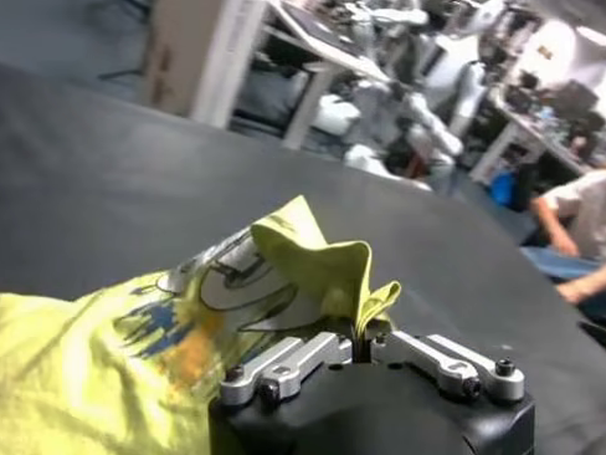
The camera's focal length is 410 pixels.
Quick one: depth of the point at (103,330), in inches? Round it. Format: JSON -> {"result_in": 11}
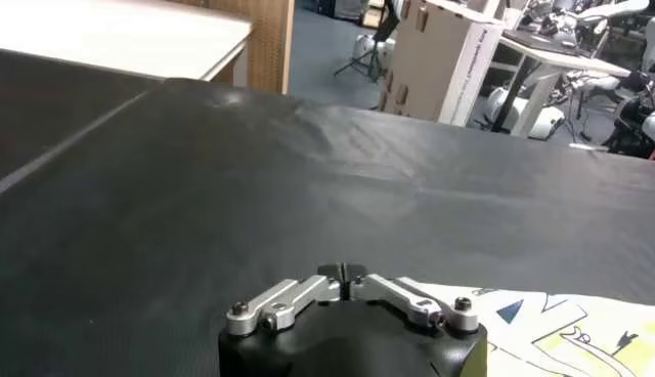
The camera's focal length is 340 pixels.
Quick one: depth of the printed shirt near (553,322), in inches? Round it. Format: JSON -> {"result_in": 9}
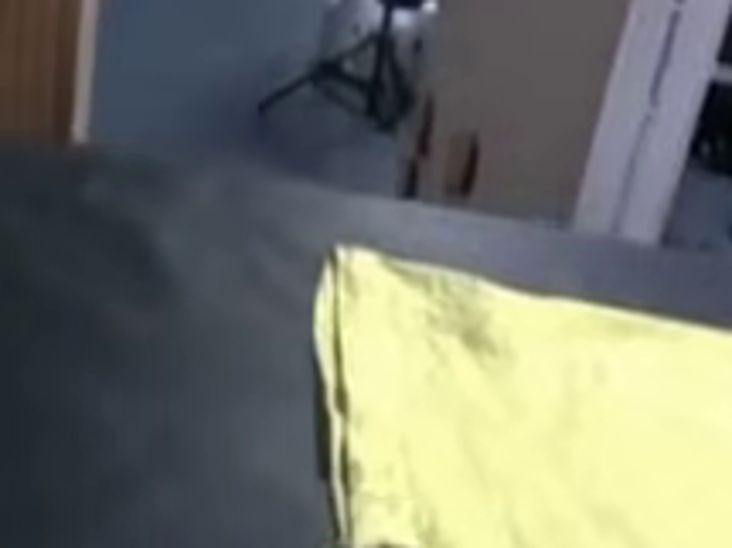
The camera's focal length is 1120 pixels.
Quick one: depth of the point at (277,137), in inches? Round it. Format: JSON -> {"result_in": 128}
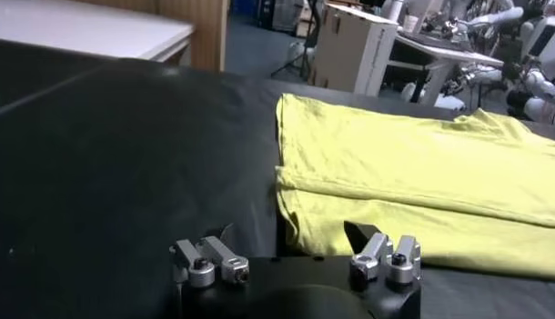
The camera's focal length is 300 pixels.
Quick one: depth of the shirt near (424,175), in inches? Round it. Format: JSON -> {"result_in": 14}
